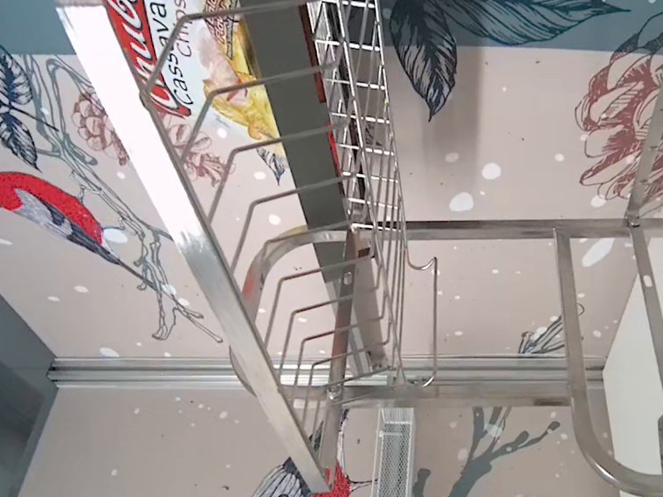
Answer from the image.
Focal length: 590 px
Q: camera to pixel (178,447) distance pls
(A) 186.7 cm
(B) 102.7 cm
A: B
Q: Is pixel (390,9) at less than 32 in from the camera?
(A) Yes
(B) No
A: A
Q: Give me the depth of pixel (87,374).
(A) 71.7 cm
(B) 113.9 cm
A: B
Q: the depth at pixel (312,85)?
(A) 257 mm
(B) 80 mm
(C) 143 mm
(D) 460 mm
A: D
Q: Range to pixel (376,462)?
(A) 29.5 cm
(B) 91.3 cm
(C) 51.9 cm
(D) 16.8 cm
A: B
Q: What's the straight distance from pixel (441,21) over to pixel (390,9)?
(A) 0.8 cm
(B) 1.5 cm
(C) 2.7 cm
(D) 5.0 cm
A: D
